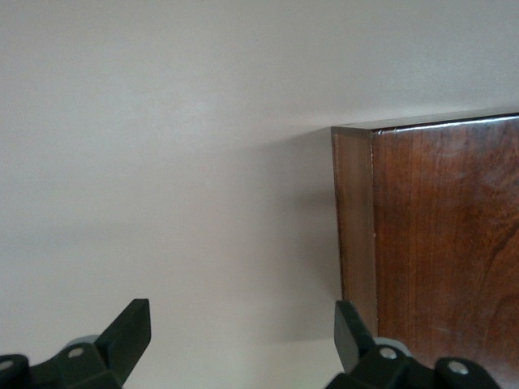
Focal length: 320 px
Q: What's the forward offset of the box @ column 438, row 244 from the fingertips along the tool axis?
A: 18.0 centimetres in the pointing direction.
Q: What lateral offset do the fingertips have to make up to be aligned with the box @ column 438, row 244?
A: That's 20.4 centimetres right.
